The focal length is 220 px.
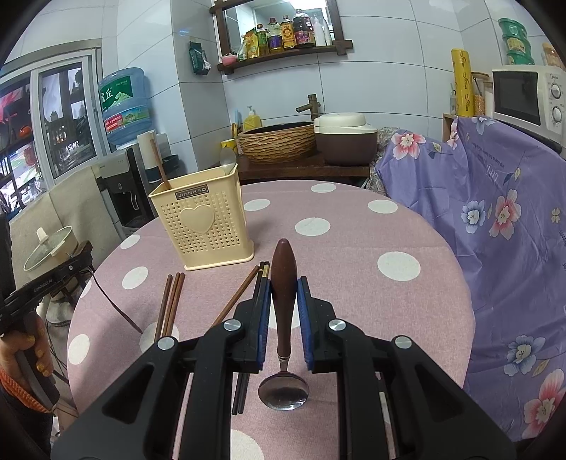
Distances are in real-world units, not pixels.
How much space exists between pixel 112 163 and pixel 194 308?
3.076ft

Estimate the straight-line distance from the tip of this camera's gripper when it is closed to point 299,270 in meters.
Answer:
0.207

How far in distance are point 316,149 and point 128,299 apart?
886 mm

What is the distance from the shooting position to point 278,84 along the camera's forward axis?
1.032m

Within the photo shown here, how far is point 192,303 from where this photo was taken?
299 millimetres

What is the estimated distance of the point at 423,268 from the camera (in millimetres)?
283

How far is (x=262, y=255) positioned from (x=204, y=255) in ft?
0.329

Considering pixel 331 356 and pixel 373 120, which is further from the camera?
pixel 373 120

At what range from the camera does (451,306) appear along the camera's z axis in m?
0.213

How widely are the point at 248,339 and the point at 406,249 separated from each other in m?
0.338

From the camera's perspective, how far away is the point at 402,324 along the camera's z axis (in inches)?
8.54

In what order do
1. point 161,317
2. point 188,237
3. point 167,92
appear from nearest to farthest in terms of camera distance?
point 161,317
point 188,237
point 167,92

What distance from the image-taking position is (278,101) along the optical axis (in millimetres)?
1090

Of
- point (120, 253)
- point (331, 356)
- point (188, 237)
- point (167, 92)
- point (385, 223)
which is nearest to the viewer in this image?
point (331, 356)

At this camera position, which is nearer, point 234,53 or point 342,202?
point 342,202

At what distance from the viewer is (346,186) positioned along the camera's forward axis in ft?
1.926

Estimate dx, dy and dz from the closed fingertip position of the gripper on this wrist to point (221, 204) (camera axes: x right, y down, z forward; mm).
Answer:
(-92, -71, 180)

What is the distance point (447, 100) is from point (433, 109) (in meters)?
0.115

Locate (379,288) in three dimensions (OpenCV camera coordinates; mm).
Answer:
(132, 83, 273)

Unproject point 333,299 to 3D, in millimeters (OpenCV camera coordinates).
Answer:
(66, 94, 274)

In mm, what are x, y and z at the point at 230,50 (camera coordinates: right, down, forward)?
(-321, -1074, 954)

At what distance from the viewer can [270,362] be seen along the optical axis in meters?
0.208

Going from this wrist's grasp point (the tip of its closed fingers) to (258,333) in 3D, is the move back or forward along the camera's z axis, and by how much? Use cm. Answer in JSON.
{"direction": "back", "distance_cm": 5.2}

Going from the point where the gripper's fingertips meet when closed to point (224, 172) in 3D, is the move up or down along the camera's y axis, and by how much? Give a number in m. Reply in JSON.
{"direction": "up", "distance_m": 0.129}

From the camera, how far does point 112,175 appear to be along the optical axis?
80.6 centimetres

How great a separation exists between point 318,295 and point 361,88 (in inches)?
43.92
